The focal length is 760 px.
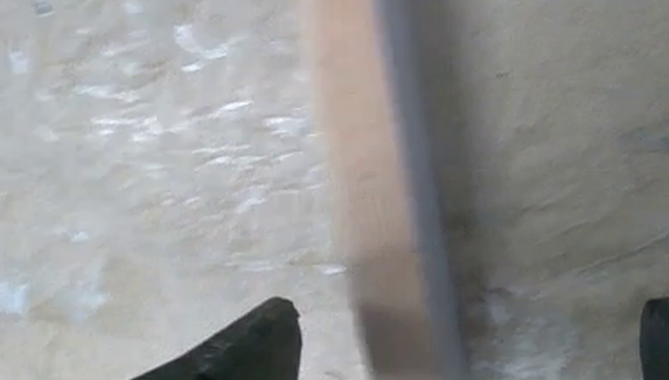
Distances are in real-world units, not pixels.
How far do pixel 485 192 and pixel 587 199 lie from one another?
0.021 m

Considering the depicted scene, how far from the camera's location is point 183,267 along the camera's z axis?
7.16 inches

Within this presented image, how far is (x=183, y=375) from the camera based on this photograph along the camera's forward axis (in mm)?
106

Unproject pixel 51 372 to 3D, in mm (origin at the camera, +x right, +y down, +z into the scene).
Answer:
(-69, 46, 202)

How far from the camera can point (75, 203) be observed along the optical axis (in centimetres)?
18.6

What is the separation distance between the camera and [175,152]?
17.5cm

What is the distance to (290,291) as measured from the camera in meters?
0.175

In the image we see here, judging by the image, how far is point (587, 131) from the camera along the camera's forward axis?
0.145 m

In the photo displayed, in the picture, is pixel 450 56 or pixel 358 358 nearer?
pixel 450 56

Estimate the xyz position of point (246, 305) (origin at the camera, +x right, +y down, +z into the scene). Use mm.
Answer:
(-19, 27, 179)

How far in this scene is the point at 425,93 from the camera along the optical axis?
154 mm

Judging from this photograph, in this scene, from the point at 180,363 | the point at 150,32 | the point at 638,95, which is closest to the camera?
the point at 180,363

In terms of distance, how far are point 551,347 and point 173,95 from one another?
0.321 feet

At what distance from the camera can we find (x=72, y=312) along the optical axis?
195mm

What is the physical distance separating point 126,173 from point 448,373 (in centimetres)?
8.5

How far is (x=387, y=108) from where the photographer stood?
0.157 meters

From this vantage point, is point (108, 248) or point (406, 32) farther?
point (108, 248)

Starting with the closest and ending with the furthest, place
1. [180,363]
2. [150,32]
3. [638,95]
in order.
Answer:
[180,363], [638,95], [150,32]

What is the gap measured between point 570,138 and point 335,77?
4.9 cm

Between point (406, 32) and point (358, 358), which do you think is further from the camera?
point (358, 358)

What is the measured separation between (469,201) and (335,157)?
0.030 m

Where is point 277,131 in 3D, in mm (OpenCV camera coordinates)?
(-11, -12, 166)
